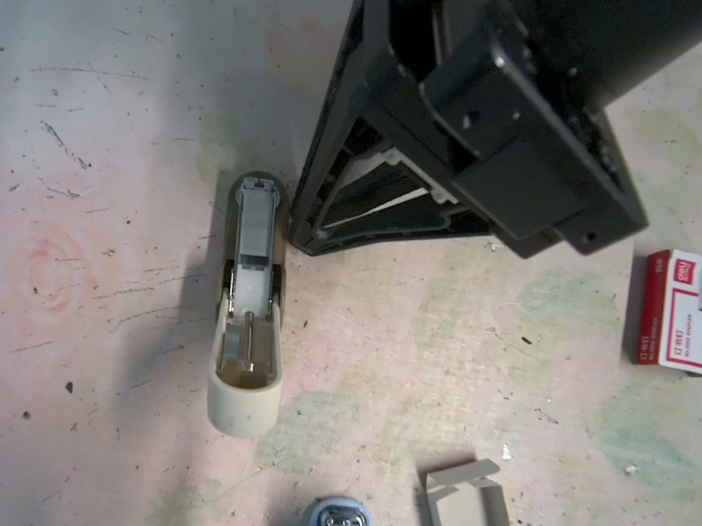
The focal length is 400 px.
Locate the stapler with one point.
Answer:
[246, 339]

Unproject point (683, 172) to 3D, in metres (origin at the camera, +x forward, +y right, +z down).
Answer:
(0.243, 0.162, -0.039)

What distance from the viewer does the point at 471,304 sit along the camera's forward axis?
203 mm

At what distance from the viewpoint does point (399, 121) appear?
0.10 metres

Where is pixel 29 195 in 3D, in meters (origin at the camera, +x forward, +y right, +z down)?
(0.162, -0.141, -0.028)

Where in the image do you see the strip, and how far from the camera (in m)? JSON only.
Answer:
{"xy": [256, 221], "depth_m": 0.160}

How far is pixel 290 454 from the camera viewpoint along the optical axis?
0.552 feet

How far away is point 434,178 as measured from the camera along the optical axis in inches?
4.21

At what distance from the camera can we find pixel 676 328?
0.689 ft

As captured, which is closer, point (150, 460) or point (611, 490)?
point (150, 460)

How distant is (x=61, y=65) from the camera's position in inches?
6.95

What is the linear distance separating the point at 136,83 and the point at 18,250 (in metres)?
0.09

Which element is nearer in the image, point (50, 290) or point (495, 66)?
point (495, 66)

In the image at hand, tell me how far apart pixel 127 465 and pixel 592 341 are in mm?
225

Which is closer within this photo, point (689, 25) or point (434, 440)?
point (689, 25)

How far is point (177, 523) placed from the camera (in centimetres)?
15.0

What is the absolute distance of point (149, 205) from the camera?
0.17 meters

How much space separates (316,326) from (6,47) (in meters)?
0.18

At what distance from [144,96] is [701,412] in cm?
30.3
